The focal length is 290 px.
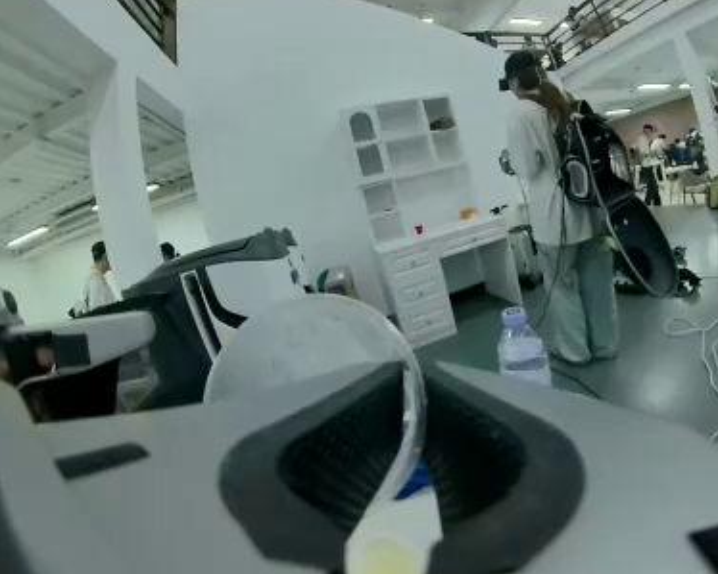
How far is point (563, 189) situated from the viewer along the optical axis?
3.179ft

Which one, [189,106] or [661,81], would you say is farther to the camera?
[661,81]

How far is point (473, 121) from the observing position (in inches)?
87.86

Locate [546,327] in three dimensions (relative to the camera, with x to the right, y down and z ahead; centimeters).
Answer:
(120.8, 31.6, 168.8)

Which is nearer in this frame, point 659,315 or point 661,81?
point 659,315

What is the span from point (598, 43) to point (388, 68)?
378.0 centimetres

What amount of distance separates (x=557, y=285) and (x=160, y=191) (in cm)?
521.2

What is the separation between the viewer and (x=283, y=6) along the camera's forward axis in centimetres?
188.7

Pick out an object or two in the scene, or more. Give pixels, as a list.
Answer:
- clear plastic cup [288, 350]

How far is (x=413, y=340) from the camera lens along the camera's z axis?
6.748 feet

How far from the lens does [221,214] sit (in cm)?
226.3

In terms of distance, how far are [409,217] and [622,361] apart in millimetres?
1801

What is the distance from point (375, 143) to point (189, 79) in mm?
1793

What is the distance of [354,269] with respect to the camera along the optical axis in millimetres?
2469

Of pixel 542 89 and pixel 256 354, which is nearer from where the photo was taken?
pixel 256 354

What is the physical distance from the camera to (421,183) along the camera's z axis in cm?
225.7

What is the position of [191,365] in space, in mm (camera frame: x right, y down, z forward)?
(-602, 298, 1014)

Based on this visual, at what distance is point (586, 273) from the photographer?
1.137 meters
